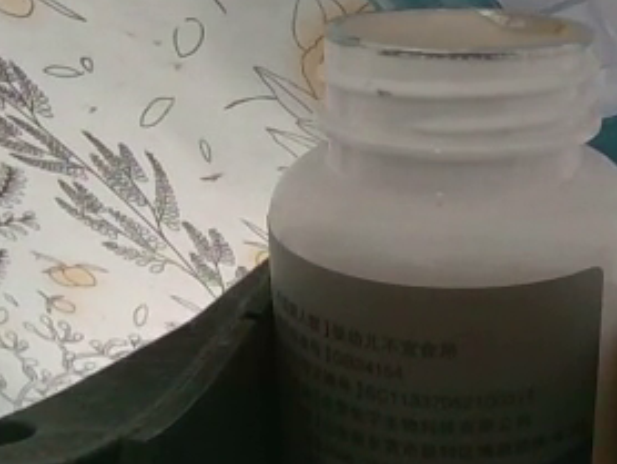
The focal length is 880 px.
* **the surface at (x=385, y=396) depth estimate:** 0.11 meters
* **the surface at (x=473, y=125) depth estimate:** 0.10 meters
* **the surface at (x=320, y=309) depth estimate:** 0.11 meters
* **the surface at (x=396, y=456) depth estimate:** 0.11 meters
